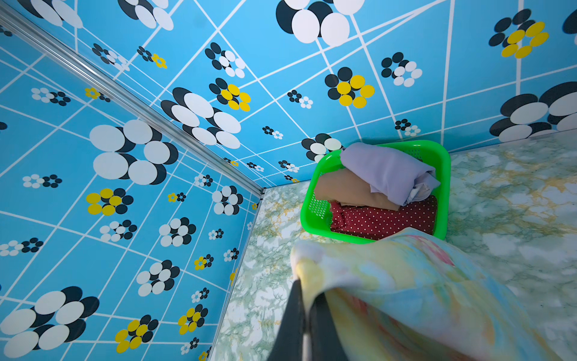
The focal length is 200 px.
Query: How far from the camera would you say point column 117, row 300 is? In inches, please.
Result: Point column 117, row 300 sits about 23.3 in away.
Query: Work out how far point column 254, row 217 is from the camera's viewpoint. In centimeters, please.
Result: Point column 254, row 217 sits about 92.6 cm away.
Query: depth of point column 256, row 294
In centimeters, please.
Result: Point column 256, row 294 sits about 68.7 cm away.
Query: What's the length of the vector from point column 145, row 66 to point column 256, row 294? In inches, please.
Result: 28.7 in or so.
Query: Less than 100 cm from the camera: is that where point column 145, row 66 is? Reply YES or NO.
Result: YES
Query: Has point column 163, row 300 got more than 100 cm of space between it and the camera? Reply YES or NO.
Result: NO
